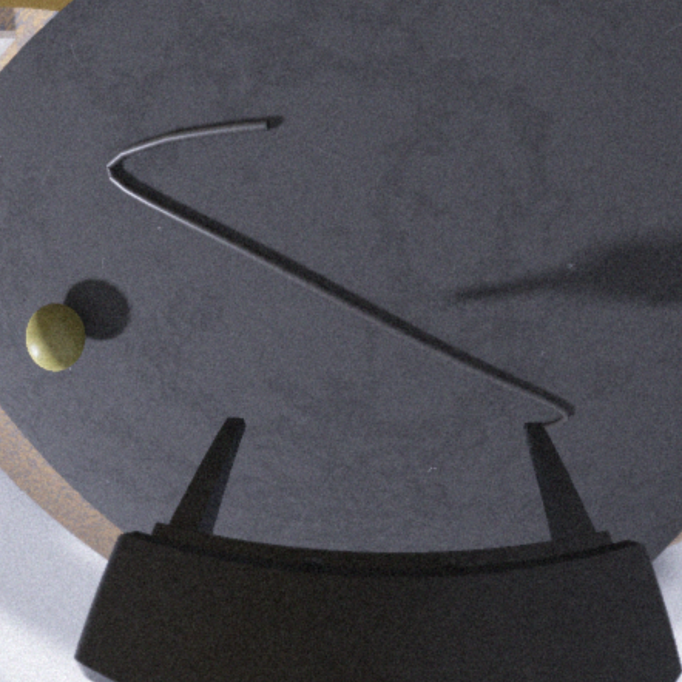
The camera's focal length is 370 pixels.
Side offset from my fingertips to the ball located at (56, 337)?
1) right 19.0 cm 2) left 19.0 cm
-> 2) left 19.0 cm
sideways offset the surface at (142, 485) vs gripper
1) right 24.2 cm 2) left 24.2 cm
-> 2) left 24.2 cm
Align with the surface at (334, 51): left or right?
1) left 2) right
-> 1) left
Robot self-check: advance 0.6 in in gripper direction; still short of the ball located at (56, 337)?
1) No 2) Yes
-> 2) Yes
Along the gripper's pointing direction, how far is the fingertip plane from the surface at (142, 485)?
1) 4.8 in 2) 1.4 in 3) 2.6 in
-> 3) 2.6 in
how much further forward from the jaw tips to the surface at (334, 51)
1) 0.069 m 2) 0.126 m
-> 1) 0.069 m
